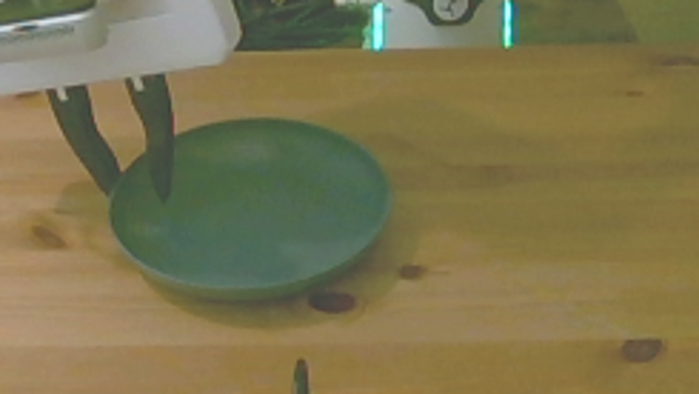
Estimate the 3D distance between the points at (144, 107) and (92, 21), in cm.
6.8
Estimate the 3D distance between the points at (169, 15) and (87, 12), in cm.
5.7
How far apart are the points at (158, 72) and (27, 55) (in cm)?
8.8
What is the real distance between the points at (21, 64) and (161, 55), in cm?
10.0
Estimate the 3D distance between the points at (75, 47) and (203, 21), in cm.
9.2
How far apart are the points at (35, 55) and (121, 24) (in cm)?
6.8
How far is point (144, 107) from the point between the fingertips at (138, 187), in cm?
7.3
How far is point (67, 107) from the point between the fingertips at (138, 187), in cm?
7.8
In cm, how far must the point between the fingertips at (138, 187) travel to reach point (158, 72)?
9.9
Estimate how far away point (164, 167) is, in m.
0.765
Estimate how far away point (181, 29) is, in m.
0.704
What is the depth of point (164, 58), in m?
0.716
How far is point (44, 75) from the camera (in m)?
0.744
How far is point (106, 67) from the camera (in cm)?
72.9
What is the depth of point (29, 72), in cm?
74.5
